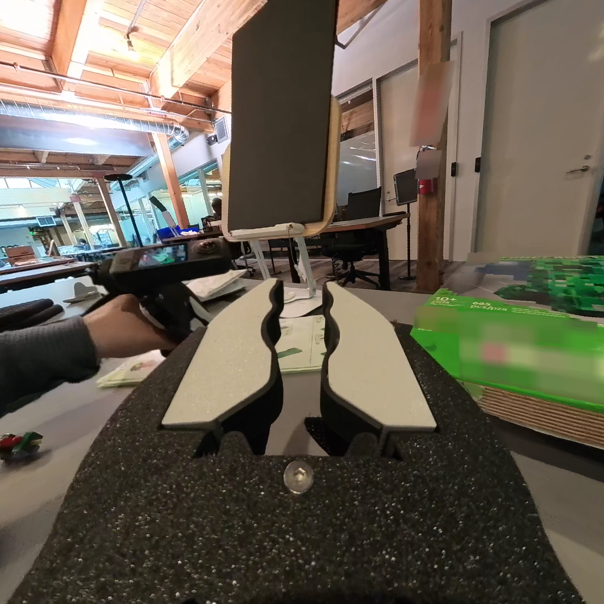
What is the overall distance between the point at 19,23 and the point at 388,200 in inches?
197.02

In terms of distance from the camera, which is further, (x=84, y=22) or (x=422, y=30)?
(x=84, y=22)

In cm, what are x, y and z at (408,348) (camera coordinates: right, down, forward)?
(3.6, 1.6, 8.6)

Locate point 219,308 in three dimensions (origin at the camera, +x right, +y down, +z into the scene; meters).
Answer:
(-0.199, 0.016, 0.613)

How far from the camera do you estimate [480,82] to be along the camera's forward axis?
105.61 inches

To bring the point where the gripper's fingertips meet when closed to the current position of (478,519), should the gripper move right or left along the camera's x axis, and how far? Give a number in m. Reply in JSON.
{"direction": "right", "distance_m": 0.031}

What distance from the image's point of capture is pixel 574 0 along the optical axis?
85.69 inches

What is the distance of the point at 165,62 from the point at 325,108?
525.5 cm

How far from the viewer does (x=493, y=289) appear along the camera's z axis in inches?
10.57

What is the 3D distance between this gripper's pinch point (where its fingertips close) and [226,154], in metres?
0.615

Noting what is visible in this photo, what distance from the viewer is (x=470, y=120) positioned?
283.0 cm

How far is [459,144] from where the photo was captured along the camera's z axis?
296.8cm

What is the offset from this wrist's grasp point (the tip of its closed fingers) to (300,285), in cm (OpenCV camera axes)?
(-0.3, -3.8, 56.9)

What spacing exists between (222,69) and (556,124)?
487.0 cm

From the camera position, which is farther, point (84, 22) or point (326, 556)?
point (84, 22)

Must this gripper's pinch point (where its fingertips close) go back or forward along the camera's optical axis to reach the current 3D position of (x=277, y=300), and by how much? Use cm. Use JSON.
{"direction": "back", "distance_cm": 2.3}

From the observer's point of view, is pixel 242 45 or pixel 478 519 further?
pixel 242 45

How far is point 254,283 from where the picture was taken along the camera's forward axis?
817mm

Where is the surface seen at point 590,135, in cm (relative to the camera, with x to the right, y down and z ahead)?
(268.8, -155.2, 236.5)

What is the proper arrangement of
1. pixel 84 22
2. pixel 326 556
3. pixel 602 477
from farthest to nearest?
1. pixel 84 22
2. pixel 602 477
3. pixel 326 556

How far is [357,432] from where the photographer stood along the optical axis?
68 millimetres

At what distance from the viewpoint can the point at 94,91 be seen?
395.8 cm

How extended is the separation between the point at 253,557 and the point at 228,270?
0.257m

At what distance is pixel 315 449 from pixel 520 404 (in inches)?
5.85

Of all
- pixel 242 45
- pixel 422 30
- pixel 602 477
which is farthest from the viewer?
pixel 422 30

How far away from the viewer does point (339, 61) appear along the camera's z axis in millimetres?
3508

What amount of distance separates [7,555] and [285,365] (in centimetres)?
25.2
